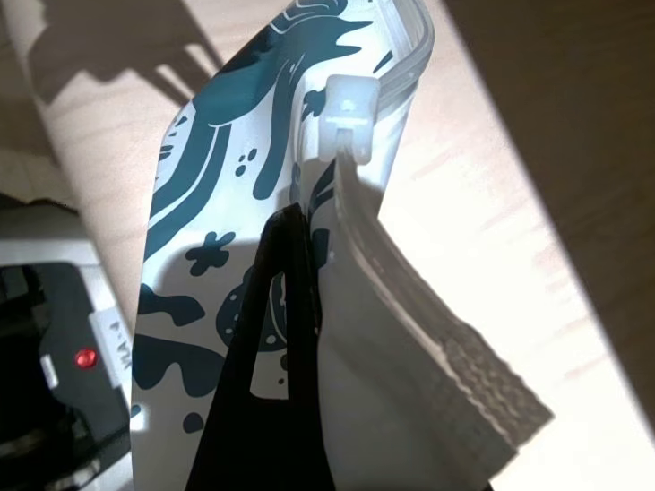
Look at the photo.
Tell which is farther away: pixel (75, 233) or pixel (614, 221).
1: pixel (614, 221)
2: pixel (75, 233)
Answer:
2
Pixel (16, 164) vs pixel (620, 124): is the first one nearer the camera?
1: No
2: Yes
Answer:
1
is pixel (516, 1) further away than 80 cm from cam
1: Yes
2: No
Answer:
2
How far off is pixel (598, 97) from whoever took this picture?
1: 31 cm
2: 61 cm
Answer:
1
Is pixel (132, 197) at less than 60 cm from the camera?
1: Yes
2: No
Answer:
1
